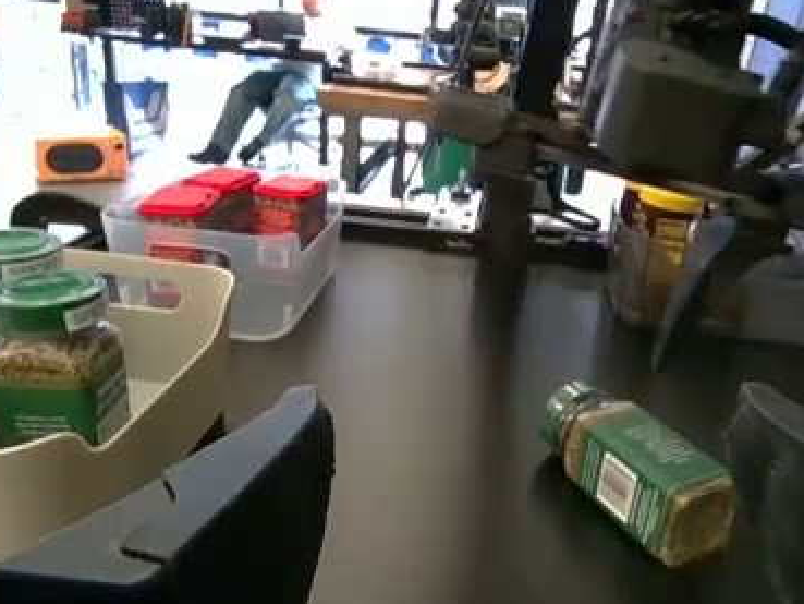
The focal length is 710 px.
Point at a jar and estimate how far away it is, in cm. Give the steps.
Pixel: (643, 474)
Edge pixels: (547, 411), (727, 538)
Span in pixels = √((727 − 547)² + (538 − 411)²) = 220 px
True span ≈ 11.1 cm
Distance from the camera = focal length × true span ÷ span in pixels = 710 × 11.1 ÷ 220 = 35.8 cm
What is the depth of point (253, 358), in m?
0.50
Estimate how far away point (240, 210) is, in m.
0.57
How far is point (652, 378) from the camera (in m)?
0.53
